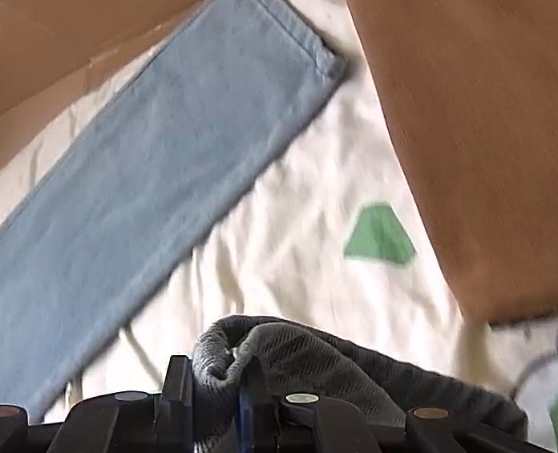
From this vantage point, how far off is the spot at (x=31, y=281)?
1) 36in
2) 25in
2)
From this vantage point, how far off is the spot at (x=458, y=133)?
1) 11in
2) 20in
1)
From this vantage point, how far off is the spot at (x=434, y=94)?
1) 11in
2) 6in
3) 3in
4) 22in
1)
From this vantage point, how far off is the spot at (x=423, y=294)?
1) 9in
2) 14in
2)
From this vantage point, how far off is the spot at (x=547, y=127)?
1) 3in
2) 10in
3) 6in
2)
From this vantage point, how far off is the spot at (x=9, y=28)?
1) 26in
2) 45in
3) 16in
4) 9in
1)
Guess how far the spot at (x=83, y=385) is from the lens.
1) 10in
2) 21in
2)
